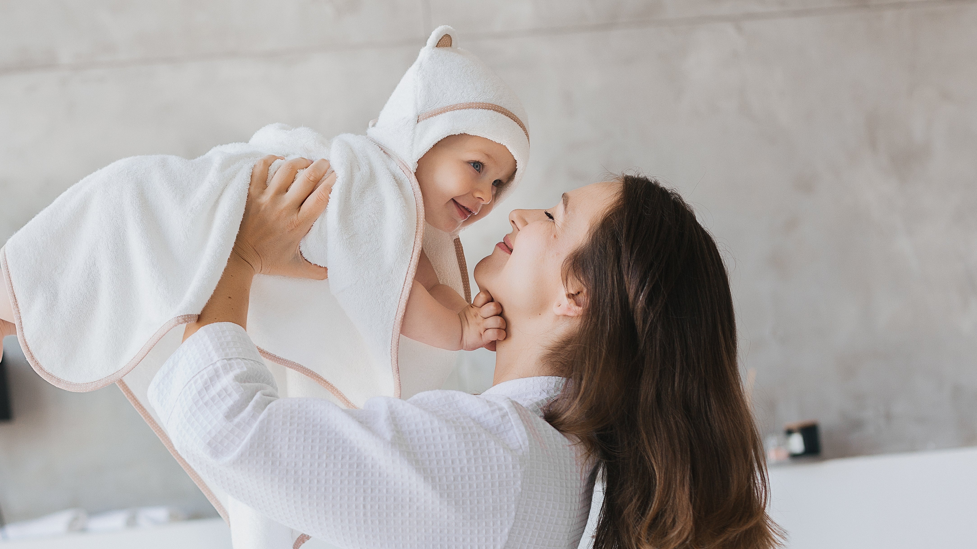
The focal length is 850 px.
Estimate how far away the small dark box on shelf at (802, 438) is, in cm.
258.4
